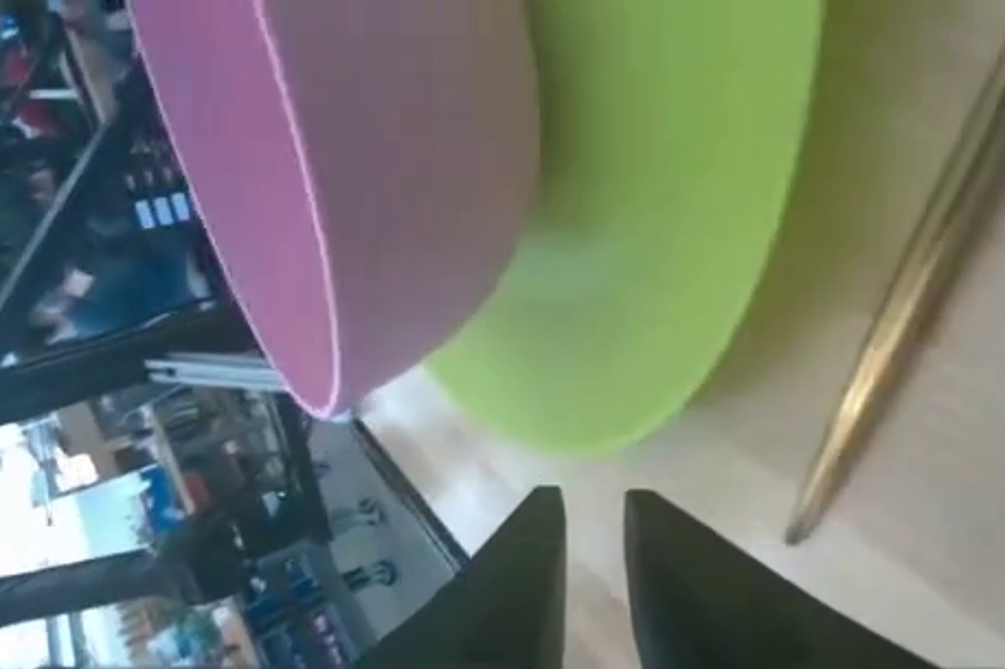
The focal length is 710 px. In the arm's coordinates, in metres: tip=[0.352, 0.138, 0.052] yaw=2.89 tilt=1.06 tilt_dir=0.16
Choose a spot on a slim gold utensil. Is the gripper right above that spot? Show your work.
Slim gold utensil: pixel (924, 286)
Spot straight below the gripper: (865, 380)
Error right in the image ~ 0.002 m
Error up in the image ~ 0.021 m
Image right, in the arm's axes = (cos(yaw), sin(yaw)) = (cos(2.89), sin(2.89)) = (-0.969, 0.249)
Image up, in the arm's axes = (-sin(yaw), cos(yaw)) = (-0.249, -0.969)
Move = error right * image right + error up * image up = 0.002 * (-0.969, 0.249) + 0.021 * (-0.249, -0.969) = (-0.007, -0.020) m
Goal = tip + move = (0.352, 0.138) + (-0.007, -0.020) = (0.345, 0.118) m
Distance to move = sqrt((-0.007)**2 + (-0.020)**2) = 0.021 m
Lined up (within 0.02 m)? 0.021 >= 0.02, so no
